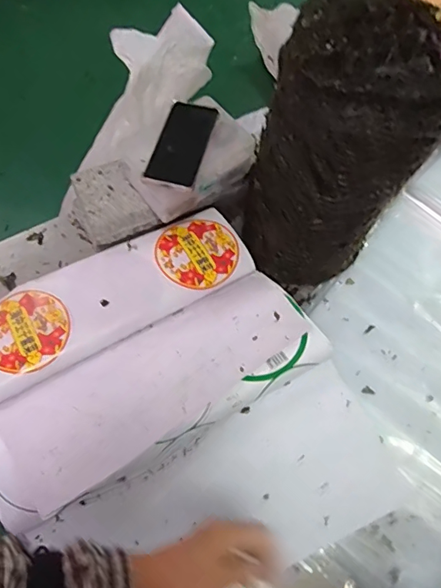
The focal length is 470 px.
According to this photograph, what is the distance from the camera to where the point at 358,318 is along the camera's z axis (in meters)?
0.78

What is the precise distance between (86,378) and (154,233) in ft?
0.88

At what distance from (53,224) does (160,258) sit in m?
0.21

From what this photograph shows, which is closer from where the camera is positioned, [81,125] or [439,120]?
[439,120]

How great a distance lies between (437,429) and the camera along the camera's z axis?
70.7 centimetres

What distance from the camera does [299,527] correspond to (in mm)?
622

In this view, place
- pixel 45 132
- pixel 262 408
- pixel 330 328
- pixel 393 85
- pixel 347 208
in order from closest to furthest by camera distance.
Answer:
pixel 393 85 < pixel 347 208 < pixel 262 408 < pixel 330 328 < pixel 45 132

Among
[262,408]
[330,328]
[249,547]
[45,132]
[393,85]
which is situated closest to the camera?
[249,547]

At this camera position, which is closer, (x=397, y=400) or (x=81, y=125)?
(x=397, y=400)

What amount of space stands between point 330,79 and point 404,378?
45.7 centimetres

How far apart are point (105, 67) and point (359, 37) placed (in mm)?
1601

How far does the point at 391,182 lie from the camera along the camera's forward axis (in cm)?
58.8

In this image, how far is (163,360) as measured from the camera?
2.245 ft

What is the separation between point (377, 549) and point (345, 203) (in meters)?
0.46

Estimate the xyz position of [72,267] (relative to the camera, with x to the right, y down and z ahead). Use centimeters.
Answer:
(-23.6, -4.0, 73.8)

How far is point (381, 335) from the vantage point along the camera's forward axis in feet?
2.51

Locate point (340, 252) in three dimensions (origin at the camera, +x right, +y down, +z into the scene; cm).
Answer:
(18.3, -6.0, 74.0)

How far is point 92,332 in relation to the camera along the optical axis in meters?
0.70

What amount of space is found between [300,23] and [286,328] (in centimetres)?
38.3

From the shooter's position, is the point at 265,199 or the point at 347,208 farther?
the point at 265,199

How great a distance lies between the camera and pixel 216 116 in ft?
2.40

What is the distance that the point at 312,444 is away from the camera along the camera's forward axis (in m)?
0.67

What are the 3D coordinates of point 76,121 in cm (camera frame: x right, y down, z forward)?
(-56.4, -66.1, 185.2)
